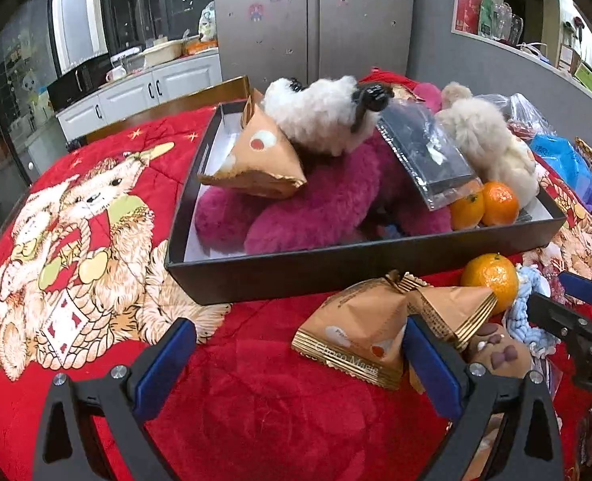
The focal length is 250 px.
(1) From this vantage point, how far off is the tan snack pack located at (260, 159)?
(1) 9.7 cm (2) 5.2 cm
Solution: 1
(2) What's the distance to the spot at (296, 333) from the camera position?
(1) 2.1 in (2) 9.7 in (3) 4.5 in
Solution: 3
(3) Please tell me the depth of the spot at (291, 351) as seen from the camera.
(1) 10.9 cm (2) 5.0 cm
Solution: 1
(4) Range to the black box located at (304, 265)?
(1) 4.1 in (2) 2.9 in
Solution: 1
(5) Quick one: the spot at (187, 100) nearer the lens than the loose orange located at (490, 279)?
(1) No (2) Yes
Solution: 1
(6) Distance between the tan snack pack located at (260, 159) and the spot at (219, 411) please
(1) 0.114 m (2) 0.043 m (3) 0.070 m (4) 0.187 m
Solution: 1
